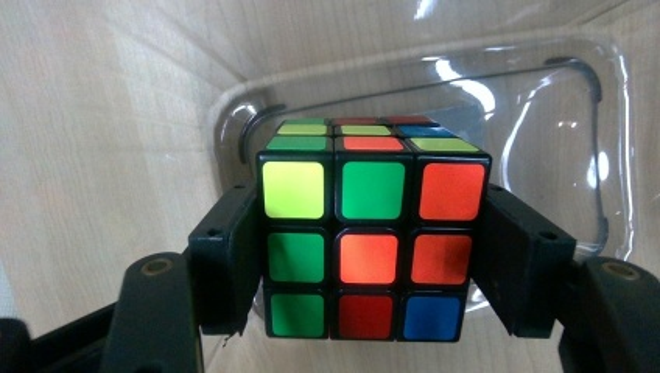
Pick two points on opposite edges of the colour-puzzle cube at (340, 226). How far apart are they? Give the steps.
Actual span ≈ 5.4 cm
Edges: (265, 225), (472, 229)
Span in the image = sqrt((472 - 265)^2 + (229 - 225)^2) = 207 px
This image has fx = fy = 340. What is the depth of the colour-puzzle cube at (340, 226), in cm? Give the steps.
Depth = focal length * actual span / span in the image = 340 * 5.4 / 207 = 8.9 cm
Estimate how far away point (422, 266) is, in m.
0.089
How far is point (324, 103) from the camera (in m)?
0.157
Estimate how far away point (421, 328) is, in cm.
9.4
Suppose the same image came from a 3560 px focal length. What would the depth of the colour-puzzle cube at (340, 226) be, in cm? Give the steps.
Depth = focal length * actual span / span in the image = 3560 * 5.4 / 207 = 92.9 cm
